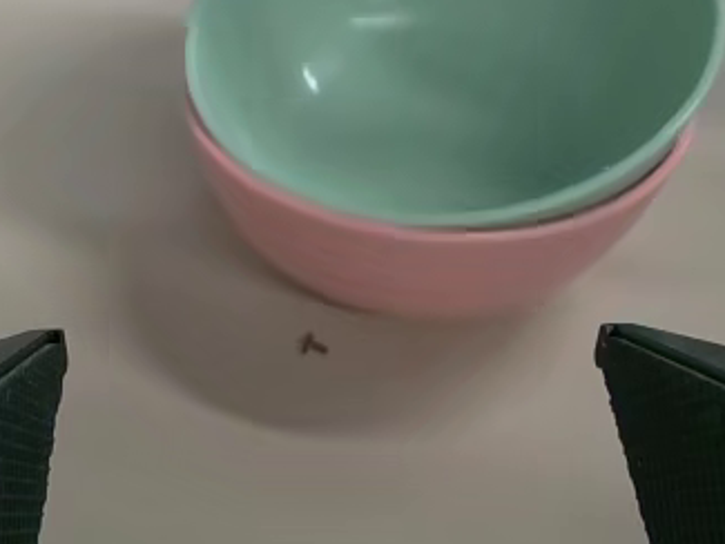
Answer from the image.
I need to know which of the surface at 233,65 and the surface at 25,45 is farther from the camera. the surface at 25,45
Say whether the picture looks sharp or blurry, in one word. Blurry
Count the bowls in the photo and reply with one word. Two
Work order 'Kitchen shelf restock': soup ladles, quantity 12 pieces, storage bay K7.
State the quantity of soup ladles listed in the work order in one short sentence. The work order lists 12 pieces.
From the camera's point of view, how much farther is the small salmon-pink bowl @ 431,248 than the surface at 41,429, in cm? 10.5 cm
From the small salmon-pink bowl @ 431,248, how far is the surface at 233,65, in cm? 9.6 cm
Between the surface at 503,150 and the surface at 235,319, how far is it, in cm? 9.8 cm
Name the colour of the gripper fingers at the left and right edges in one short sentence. The gripper fingers are black.
